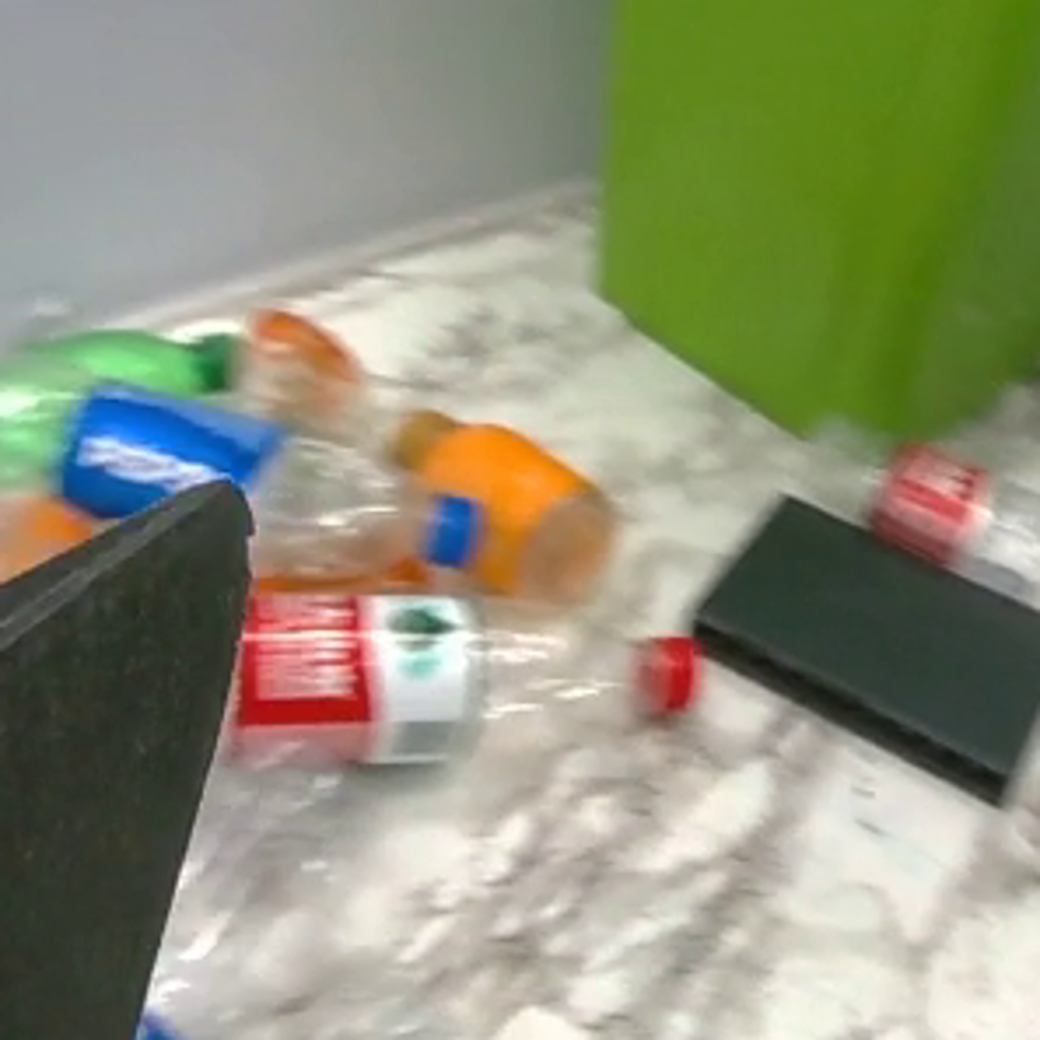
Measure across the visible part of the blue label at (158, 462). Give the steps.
True span: about 7.2 cm
Endpoints: (70, 440), (247, 485)
Apparent span = sqrt((247 - 70)^2 + (485 - 440)^2) = 183 px
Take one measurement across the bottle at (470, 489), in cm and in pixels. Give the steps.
True span: about 11.8 cm
Endpoints: (397, 441), (601, 577)
Apparent span = sqrt((601 - 397)^2 + (577 - 441)^2) = 245 px
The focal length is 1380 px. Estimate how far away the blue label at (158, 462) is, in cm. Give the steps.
Depth = focal length * true span / apparent span = 1380 * 7.2 / 183 = 54.3 cm
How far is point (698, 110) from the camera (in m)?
0.72
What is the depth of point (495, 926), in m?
0.50
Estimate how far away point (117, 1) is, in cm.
67.3
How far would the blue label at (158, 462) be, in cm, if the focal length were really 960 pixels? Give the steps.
Depth = focal length * true span / apparent span = 960 * 7.2 / 183 = 37.8 cm
